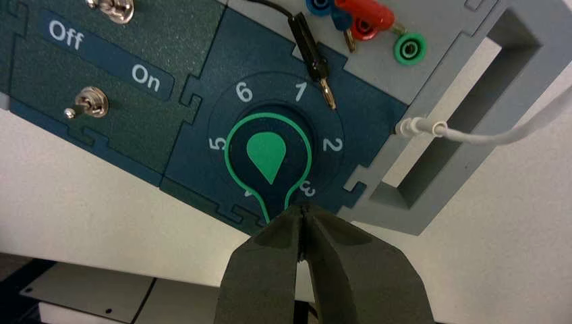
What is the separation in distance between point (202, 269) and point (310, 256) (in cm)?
22.6

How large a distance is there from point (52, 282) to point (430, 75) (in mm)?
652

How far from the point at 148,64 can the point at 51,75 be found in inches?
2.33

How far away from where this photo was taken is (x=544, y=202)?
0.23 metres

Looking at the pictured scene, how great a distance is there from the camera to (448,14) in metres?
0.12

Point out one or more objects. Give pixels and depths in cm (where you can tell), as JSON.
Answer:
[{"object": "grey handle", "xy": [493, 101], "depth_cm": 13.4}, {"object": "green socket", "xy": [411, 48], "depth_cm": 13.1}, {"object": "white cable", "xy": [472, 138]}, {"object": "teal-green knob", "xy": [270, 158], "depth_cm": 13.5}]

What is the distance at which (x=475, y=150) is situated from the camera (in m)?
0.14

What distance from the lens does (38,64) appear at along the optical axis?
15.7cm

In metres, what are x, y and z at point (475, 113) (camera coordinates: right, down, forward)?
(0.096, -0.023, 0.143)

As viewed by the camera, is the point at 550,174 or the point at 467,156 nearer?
the point at 467,156

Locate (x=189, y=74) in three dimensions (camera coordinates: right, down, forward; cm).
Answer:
(-4.9, -4.4, 14.7)

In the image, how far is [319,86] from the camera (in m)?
0.14

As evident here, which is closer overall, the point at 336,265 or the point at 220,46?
the point at 336,265

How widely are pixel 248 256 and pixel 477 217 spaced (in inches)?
9.64

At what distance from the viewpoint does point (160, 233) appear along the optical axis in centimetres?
29.8

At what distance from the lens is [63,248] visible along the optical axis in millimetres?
324

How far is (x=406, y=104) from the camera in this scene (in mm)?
139

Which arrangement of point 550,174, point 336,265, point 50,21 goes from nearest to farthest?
point 336,265 → point 50,21 → point 550,174
